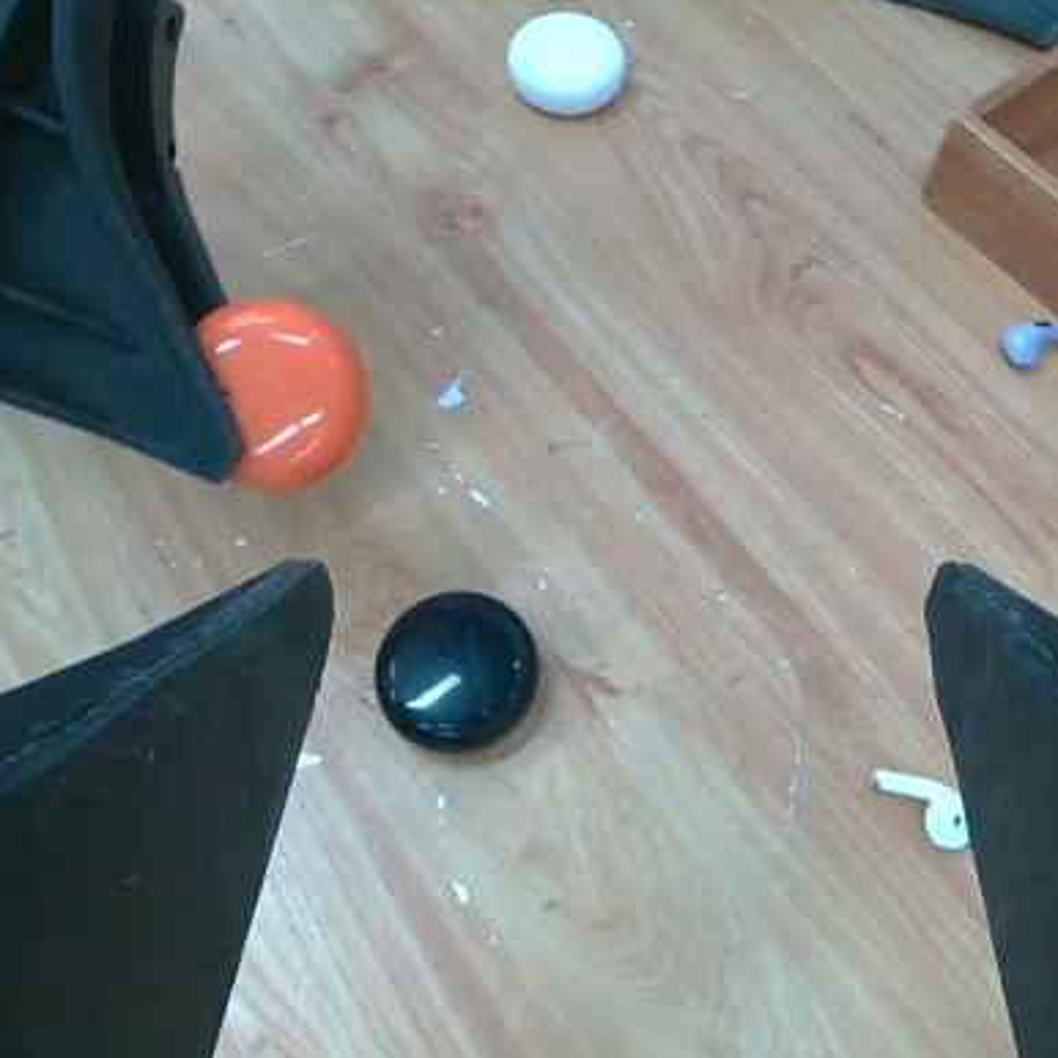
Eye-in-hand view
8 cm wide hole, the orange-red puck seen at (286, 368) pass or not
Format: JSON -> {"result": true}
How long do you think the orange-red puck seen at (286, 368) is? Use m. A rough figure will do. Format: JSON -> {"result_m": 0.05}
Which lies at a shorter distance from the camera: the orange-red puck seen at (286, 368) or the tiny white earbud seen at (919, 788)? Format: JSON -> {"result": "orange-red puck"}
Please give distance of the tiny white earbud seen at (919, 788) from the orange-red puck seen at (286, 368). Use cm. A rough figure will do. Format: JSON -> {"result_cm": 22}
